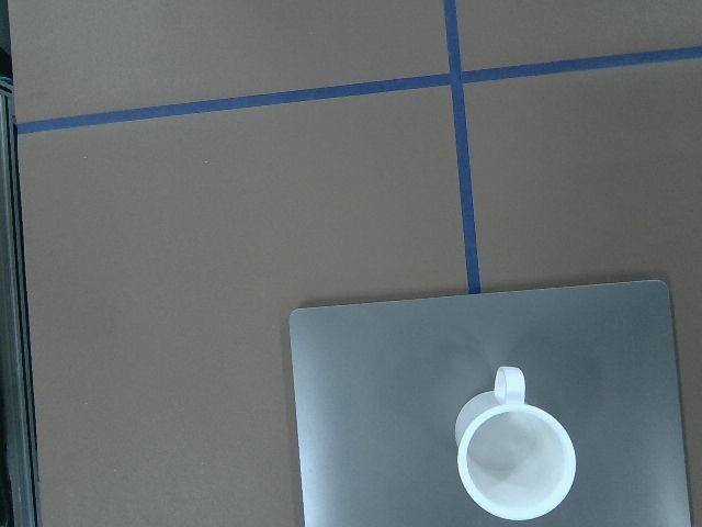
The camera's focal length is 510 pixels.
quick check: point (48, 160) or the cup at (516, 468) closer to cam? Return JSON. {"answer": "cup at (516, 468)"}
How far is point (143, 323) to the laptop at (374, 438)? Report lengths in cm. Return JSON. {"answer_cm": 22.4}
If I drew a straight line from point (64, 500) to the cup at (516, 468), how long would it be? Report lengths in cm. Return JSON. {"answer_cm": 38.9}
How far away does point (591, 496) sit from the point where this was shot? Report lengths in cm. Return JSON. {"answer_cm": 40.2}
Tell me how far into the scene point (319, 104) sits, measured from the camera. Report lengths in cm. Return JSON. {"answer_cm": 43.6}
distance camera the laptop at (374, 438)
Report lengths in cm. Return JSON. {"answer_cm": 42.1}
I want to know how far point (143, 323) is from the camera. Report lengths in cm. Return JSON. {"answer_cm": 44.7}
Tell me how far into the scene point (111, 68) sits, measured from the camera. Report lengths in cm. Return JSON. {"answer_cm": 45.3}
